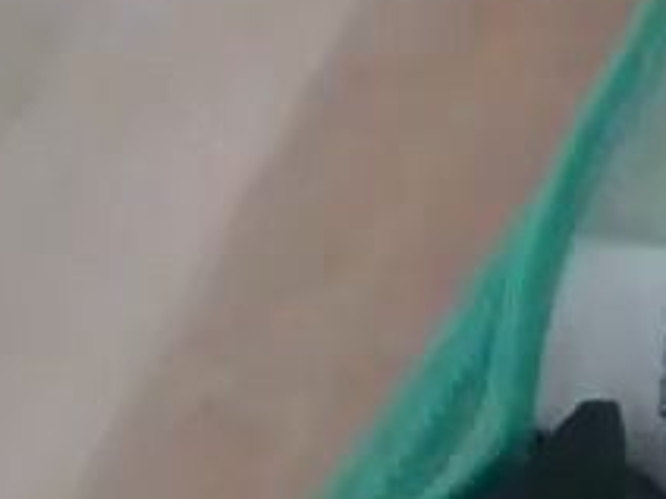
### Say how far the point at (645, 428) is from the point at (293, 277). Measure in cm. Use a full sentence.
The segment joining the point at (645, 428) and the point at (293, 277) has a length of 6.1 centimeters.

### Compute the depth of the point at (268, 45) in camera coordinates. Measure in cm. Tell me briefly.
The point at (268, 45) sits 17.6 centimeters from the camera.

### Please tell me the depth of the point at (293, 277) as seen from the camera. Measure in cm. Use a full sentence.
In this image, the depth of the point at (293, 277) is roughly 15.1 centimeters.

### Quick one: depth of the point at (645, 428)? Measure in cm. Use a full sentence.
Seen from the camera, the point at (645, 428) lies at a depth of 10.6 centimeters.

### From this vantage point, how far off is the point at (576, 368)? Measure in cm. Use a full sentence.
Measured from the camera, the point at (576, 368) is 11.8 centimeters away.

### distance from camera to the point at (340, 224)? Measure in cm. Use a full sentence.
The camera's distance to the point at (340, 224) comes out to 15.2 centimeters.

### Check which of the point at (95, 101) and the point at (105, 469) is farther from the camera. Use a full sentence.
In terms of distance to the camera, between the point at (95, 101) and the point at (105, 469) the larger belongs to the point at (95, 101).

